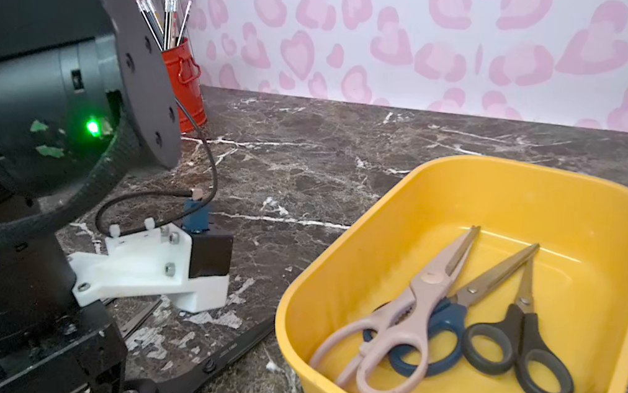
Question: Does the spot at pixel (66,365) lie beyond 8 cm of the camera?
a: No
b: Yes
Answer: b: Yes

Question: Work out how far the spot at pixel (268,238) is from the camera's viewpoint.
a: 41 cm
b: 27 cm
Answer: a: 41 cm

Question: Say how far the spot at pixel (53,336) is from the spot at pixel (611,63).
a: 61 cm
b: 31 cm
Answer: a: 61 cm

